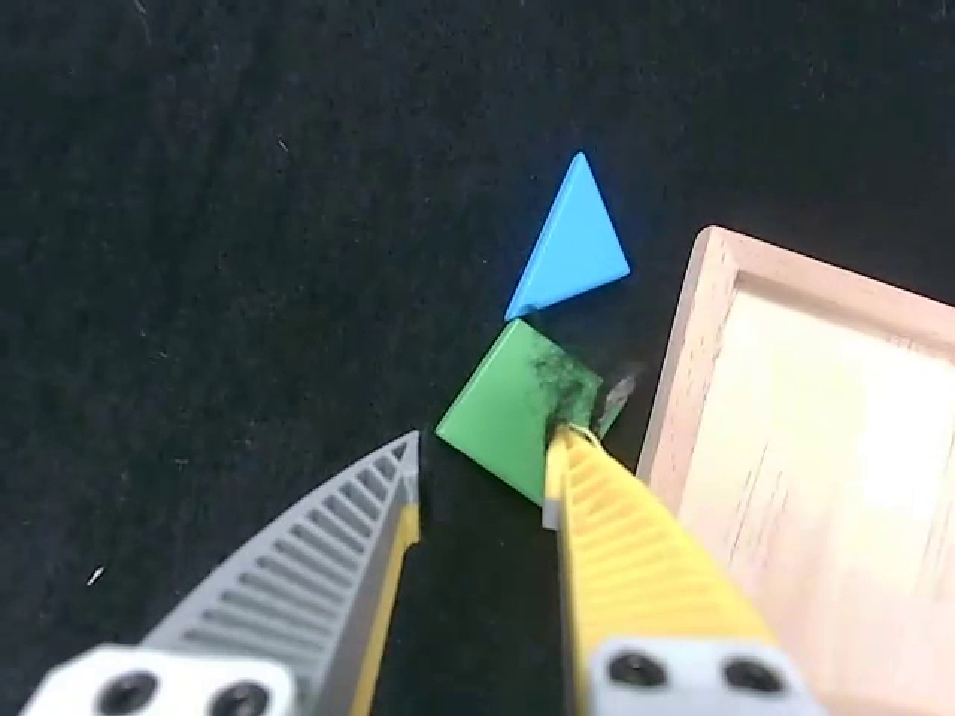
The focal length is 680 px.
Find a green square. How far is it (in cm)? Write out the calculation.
Pixel: (525, 381)
Edges: (485, 469), (565, 353)
Span in the image = sqrt((565 - 485)**2 + (469 - 353)**2) = 141 px
True span ~ 3.4 cm
Depth = focal length * true span / span in the image = 680 * 3.4 / 141 = 16.4 cm
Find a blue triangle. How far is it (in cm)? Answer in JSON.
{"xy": [578, 257], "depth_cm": 16.5}
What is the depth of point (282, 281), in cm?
16.4
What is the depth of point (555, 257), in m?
0.165
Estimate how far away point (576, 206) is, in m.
0.166
